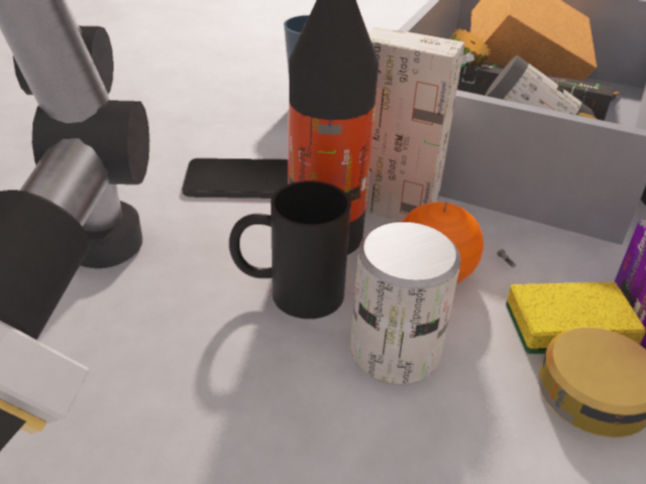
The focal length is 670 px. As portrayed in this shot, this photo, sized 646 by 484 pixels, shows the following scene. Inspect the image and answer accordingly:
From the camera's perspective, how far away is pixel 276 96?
3.042ft

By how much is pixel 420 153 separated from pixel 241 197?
0.200 meters

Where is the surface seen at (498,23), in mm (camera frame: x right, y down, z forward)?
(213, -267, 834)

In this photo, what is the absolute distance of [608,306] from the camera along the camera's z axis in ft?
1.904

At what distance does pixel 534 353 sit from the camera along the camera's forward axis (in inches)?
22.27

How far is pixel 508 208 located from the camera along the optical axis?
2.360 ft

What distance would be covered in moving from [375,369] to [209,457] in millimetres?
143

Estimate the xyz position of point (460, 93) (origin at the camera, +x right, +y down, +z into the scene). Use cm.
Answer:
(13.7, -14.8, 67.7)

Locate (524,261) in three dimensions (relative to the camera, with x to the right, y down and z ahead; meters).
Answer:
(0.195, 0.019, 0.662)

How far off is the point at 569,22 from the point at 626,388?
559mm

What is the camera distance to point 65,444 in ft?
1.575

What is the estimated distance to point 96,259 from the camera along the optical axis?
0.620 metres

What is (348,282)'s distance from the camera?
0.629 metres

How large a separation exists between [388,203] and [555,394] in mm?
267

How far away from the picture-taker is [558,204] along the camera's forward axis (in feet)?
2.272

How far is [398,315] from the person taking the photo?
19.11 inches
